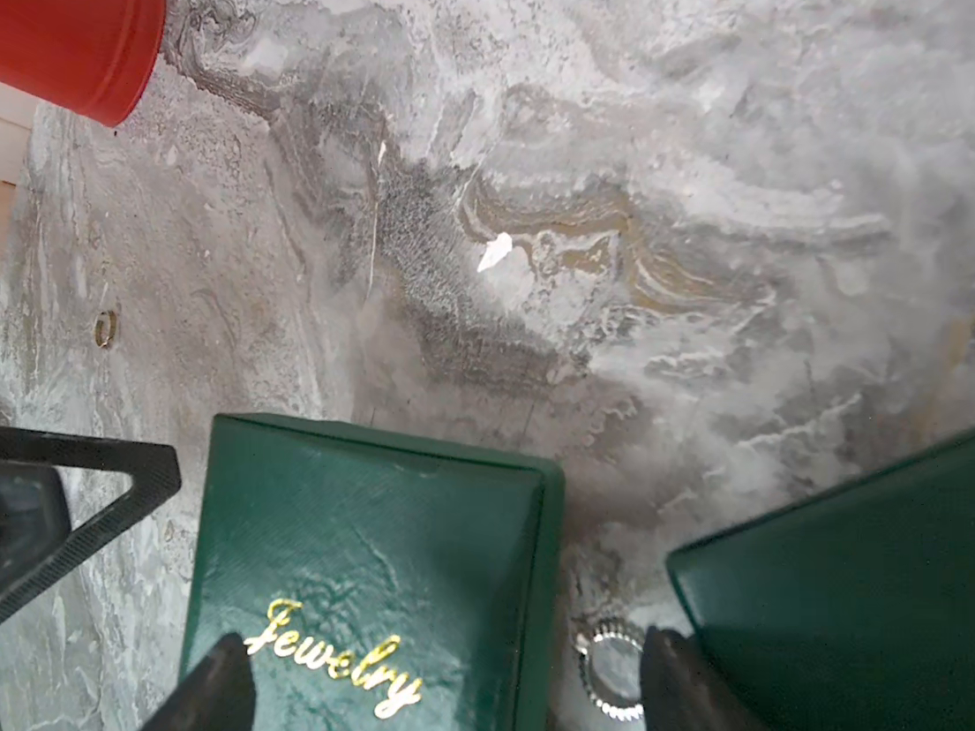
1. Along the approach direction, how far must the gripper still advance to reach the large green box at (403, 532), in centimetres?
2.8 cm
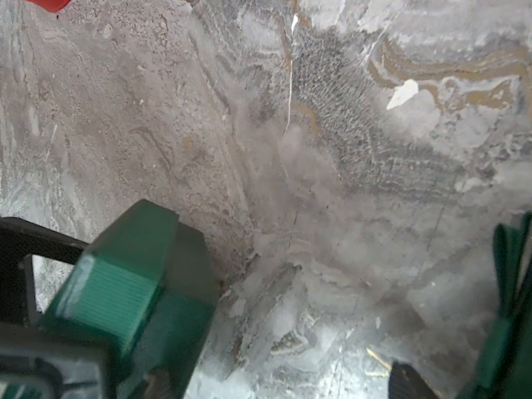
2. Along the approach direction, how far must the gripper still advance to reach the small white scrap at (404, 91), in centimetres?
7.1 cm
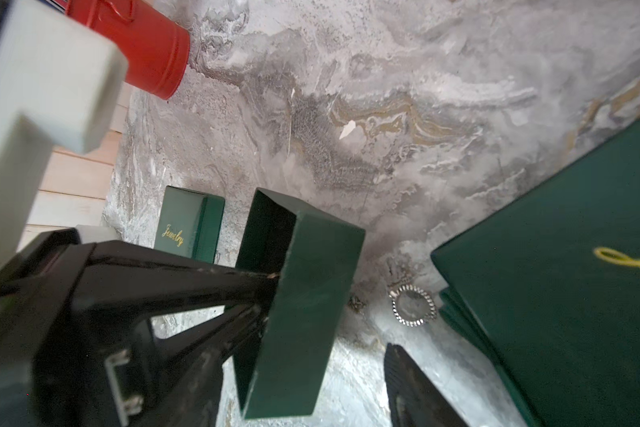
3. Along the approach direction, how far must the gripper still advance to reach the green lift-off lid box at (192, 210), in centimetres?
14.7 cm
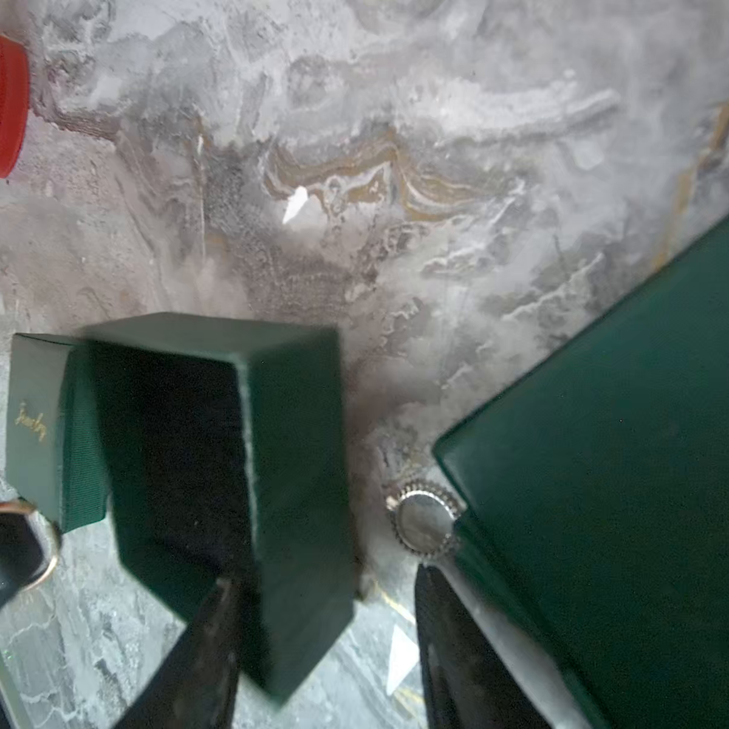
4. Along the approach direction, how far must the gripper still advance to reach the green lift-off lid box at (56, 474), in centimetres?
8.9 cm
